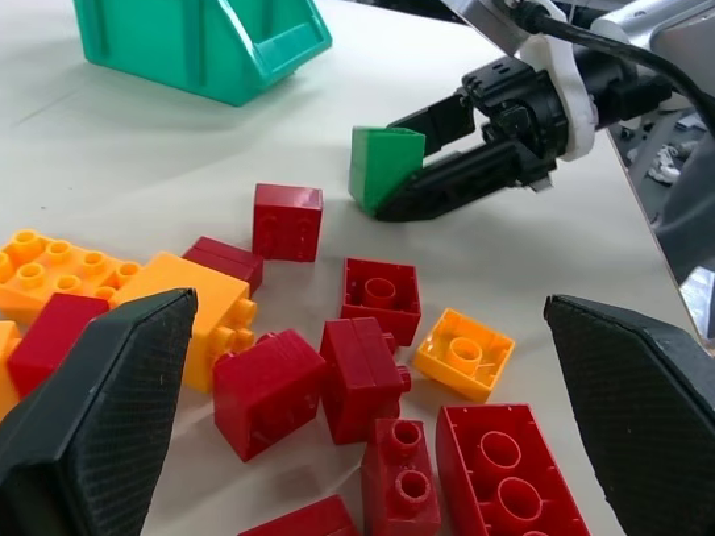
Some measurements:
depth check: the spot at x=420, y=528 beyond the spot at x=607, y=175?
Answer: no
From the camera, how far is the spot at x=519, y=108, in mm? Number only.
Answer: 265
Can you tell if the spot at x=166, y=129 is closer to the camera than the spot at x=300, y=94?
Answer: yes
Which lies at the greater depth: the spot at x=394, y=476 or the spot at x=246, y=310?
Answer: spot at x=246, y=310
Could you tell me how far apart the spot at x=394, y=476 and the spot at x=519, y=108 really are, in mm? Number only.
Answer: 197
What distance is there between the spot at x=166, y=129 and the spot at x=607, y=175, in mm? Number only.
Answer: 309
